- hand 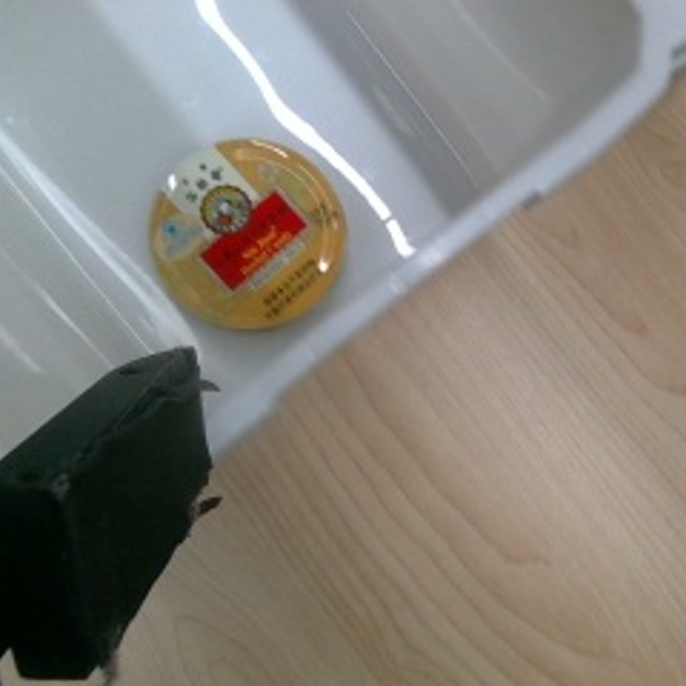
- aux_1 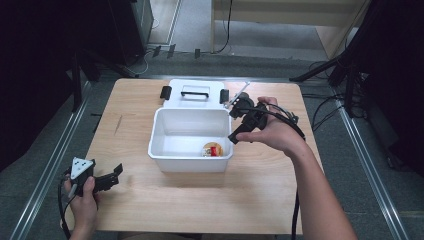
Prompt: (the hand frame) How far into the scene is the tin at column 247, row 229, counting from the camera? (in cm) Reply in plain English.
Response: That's 21.9 centimeters.

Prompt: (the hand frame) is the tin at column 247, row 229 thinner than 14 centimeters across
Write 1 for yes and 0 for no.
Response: 1

